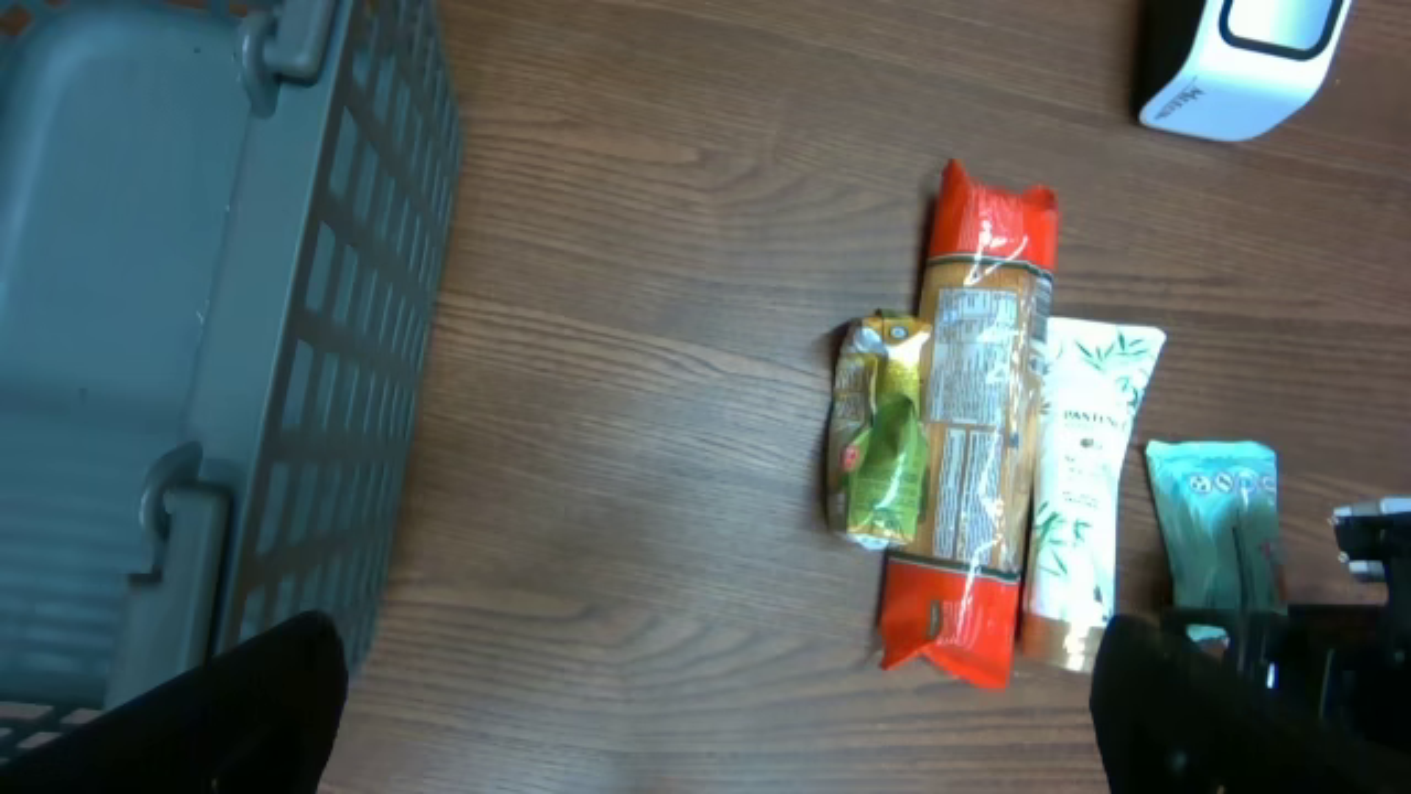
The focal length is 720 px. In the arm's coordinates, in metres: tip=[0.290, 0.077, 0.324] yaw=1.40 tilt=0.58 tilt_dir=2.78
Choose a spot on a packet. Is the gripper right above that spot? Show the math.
Packet: pixel (874, 422)
Where the gripper would land: (636, 518)
Error right in the picture ≈ 0.128 m
Error up in the picture ≈ 0.056 m
Picture right, in the arm's axes = (cos(yaw), sin(yaw)) = (cos(1.40), sin(1.40)) = (0.170, 0.985)
Picture up, in the arm's axes = (-sin(yaw), cos(yaw)) = (-0.985, 0.170)
Move = error right × picture right + error up × picture up = 0.128 × (0.170, 0.985) + 0.056 × (-0.985, 0.170) = (-0.033, 0.136) m
Target = tip + move = (0.290, 0.077) + (-0.033, 0.136) = (0.257, 0.213) m
Distance to move = √((-0.033)² + 0.136²) = 0.140 m
Lined up (within 0.02 m)? 0.140 ≥ 0.02, so no
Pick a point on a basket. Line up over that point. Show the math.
Basket: pixel (179, 559)
Where the gripper would land: (636, 518)
Error right in the picture ≈ -0.099 m
Error up in the picture ≈ 0.006 m, after correcting for the viewing angle (in raw pixels, the point is below the landing spot)
Picture right, in the arm's axes = (cos(yaw), sin(yaw)) = (cos(1.40), sin(1.40)) = (0.170, 0.985)
Picture up, in the arm's axes = (-sin(yaw), cos(yaw)) = (-0.985, 0.170)
Move = error right × picture right + error up × picture up = -0.099 × (0.170, 0.985) + 0.006 × (-0.985, 0.170) = (-0.023, -0.096) m
Target = tip + move = (0.290, 0.077) + (-0.023, -0.096) = (0.267, -0.019) m
Distance to move = √((-0.023)² + (-0.096)²) = 0.099 m
Lined up before moving (within 0.02 m)? 0.099 ≥ 0.02, so no
